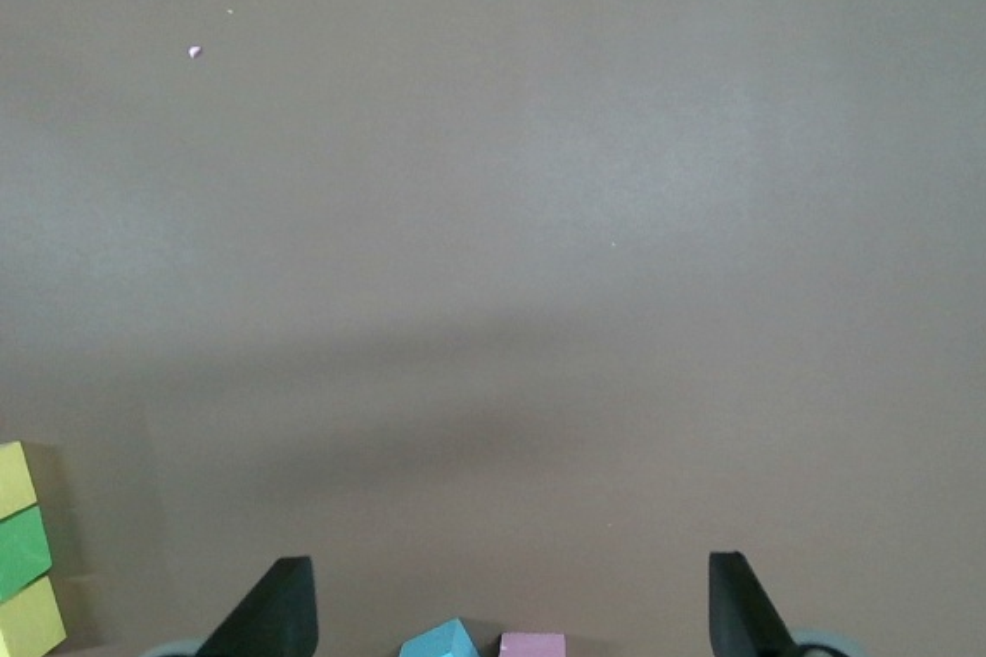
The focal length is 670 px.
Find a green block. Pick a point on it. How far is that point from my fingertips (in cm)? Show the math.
Where the fingertips would meet: pixel (513, 562), depth: about 16.4 cm
Green block: pixel (28, 548), depth: about 59.4 cm
Forward = object depth - fingertip depth = 59.4 - 16.4 = 43.0 cm
Right of the fingertips: about -46.3 cm
Down from the fingertips: about 14.6 cm
Straight-line distance = sqrt(forward^2 + right^2 + down^2) = sqrt(43.0^2 + (-46.3)^2 + 14.6^2) = 64.9 cm
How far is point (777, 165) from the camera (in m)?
0.577
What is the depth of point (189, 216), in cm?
58.1
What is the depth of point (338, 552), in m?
0.621
